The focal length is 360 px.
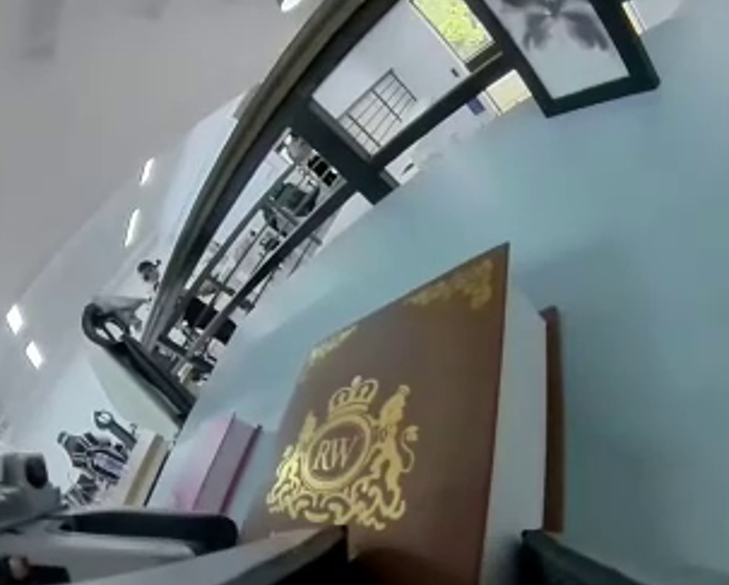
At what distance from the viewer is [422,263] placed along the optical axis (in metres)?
0.316

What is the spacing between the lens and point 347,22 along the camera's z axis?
1.614 feet

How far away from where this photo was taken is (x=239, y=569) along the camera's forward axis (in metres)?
0.060

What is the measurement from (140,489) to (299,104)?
138.5 centimetres

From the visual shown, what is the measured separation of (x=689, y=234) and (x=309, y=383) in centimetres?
18.5

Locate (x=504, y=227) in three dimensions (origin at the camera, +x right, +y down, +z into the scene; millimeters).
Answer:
(98, -49, 249)

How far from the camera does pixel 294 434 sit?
0.483 ft

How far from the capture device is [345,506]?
108 millimetres

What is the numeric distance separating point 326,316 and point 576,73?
35.0 cm

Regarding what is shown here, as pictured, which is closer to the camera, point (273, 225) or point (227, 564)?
point (227, 564)

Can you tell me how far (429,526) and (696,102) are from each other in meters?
0.284

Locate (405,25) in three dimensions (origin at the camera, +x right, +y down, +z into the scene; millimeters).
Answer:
(543, -4732, 5839)

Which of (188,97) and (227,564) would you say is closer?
(227,564)

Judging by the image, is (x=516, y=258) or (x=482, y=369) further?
(x=516, y=258)

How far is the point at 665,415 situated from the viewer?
0.090 metres

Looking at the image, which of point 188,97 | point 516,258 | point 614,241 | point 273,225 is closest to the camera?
point 614,241

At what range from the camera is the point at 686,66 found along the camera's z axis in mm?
195

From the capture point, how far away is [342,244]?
0.601m

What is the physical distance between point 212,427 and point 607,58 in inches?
20.98

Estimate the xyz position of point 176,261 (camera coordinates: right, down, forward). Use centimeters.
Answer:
(-56.4, -10.4, 107.8)

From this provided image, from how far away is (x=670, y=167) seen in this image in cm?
15.6

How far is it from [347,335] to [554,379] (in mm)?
93

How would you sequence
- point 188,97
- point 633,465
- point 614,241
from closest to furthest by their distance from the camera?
point 633,465 < point 614,241 < point 188,97
